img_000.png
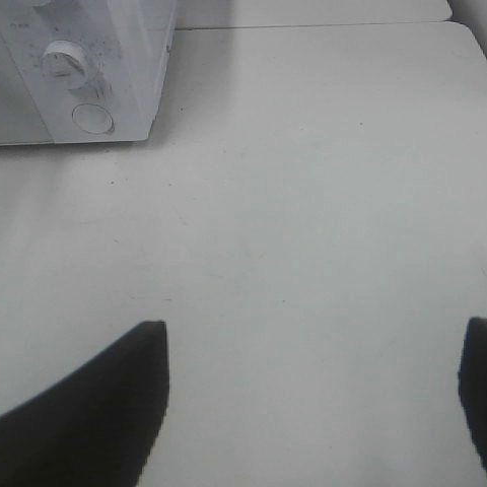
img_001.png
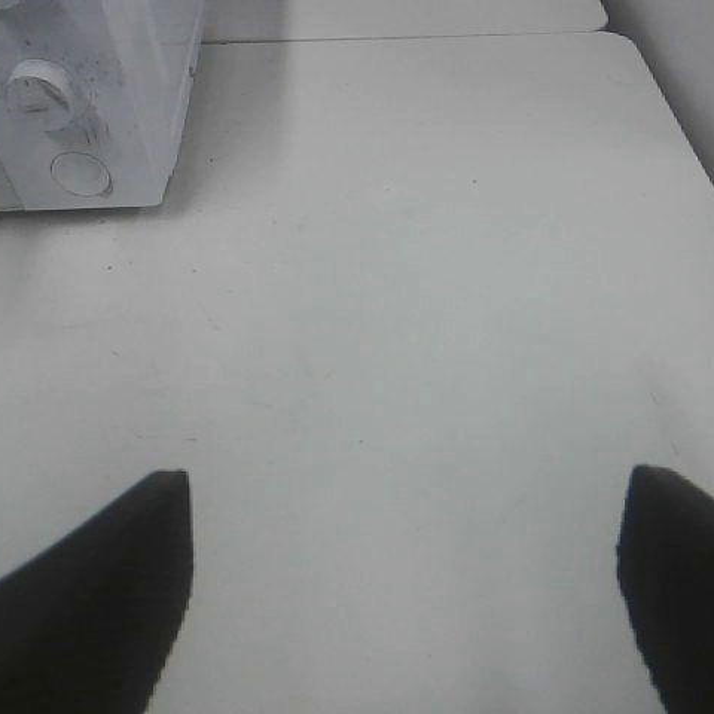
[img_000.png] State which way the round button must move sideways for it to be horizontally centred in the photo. Right.
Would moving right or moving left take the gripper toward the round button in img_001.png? Left.
